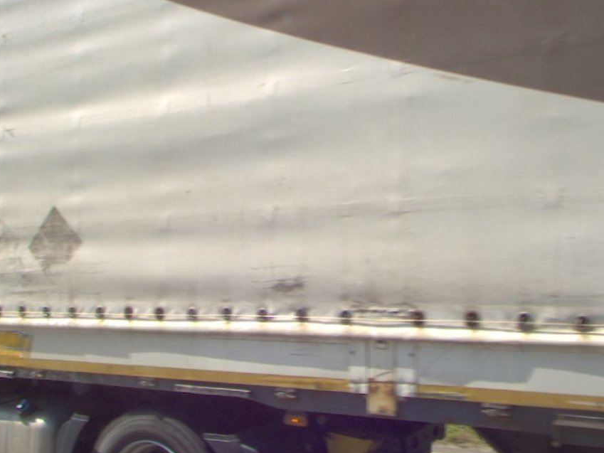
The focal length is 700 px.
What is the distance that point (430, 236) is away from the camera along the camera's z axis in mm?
2852

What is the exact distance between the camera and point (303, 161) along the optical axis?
3116 millimetres

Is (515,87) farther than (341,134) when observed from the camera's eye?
No

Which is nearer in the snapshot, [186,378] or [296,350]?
[296,350]

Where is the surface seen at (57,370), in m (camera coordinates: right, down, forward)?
(-1.33, 0.75, 3.68)

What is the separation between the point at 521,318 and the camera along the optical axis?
2676mm

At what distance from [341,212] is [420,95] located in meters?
0.56

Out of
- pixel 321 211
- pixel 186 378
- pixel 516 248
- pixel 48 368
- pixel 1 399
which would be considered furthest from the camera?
pixel 1 399

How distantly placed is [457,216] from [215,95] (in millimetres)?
1274

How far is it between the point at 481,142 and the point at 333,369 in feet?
3.54

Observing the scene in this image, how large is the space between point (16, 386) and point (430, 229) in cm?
295

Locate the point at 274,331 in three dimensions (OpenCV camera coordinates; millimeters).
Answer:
(-123, 455, 3106)

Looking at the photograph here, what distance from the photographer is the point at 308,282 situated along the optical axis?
3.07 metres

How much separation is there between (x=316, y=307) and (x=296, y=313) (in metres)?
0.12

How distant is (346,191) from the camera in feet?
9.88

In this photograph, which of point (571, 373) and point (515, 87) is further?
point (515, 87)

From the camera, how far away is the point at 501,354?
269 centimetres

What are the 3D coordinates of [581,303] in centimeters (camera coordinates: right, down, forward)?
(101, 27, 258)

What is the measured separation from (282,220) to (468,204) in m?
0.81

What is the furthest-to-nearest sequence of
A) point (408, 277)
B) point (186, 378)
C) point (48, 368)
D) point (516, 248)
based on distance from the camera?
point (48, 368) > point (186, 378) > point (408, 277) > point (516, 248)

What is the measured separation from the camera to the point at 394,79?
297 cm

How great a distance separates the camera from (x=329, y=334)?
298 centimetres

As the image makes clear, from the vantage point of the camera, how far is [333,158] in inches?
120
